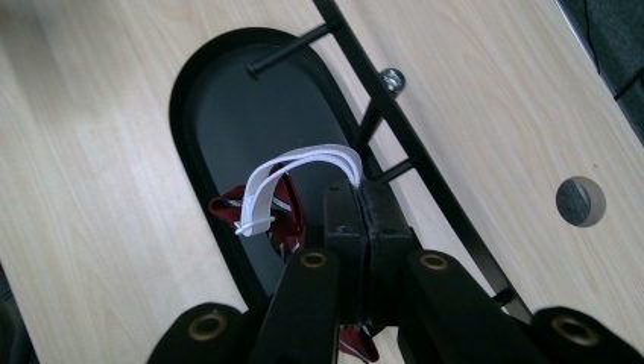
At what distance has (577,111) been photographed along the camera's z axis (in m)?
0.323

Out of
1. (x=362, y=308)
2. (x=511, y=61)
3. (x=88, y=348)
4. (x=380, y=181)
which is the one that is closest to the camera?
(x=362, y=308)

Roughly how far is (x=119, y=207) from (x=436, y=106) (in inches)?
12.52

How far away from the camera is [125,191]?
310mm

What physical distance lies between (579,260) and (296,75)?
1.049ft

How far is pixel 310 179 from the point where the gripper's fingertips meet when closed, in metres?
0.197

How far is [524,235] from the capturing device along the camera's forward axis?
30.9 centimetres

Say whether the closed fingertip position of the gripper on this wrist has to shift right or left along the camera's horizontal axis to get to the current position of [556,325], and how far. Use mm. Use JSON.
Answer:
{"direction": "right", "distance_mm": 31}

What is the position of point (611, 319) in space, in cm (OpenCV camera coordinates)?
(26.7, 12.5, 30.1)

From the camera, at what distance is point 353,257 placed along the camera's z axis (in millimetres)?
79

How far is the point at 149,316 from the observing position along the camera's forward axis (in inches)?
11.70

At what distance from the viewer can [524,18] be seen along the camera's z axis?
33.2 cm

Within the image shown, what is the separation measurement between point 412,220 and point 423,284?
25.4cm

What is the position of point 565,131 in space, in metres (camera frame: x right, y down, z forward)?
(0.240, -0.051, 0.321)

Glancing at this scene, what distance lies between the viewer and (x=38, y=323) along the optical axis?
29.6cm

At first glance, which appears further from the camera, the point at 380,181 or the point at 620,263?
the point at 620,263

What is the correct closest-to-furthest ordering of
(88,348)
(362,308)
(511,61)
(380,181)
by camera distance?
1. (362,308)
2. (380,181)
3. (88,348)
4. (511,61)

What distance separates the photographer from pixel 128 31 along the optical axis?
0.329m

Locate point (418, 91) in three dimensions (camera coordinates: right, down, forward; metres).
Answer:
(0.095, -0.089, 0.321)

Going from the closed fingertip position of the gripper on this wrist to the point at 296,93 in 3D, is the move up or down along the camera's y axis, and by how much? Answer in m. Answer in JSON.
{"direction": "up", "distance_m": 0.095}

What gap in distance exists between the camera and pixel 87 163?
0.313 meters

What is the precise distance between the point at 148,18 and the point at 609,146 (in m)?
0.475

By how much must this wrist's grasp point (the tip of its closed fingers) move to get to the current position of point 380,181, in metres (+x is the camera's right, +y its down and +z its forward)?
(0.012, -0.009, 0.006)

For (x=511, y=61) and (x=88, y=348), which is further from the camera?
(x=511, y=61)

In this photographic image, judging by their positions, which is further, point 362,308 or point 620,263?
point 620,263

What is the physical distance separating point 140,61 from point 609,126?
46.8cm

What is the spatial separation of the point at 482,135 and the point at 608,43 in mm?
1201
